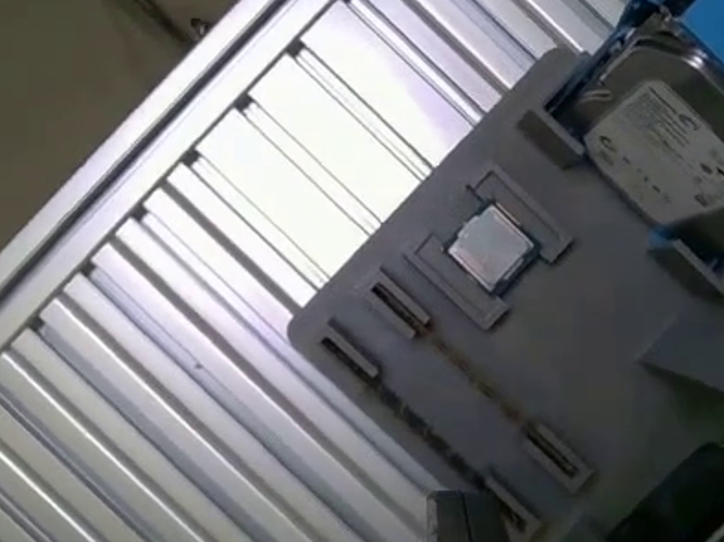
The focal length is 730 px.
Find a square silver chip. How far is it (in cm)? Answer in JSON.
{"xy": [489, 247], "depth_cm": 35.9}
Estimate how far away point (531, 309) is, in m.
0.370
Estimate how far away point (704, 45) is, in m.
0.219
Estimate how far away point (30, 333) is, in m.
0.377
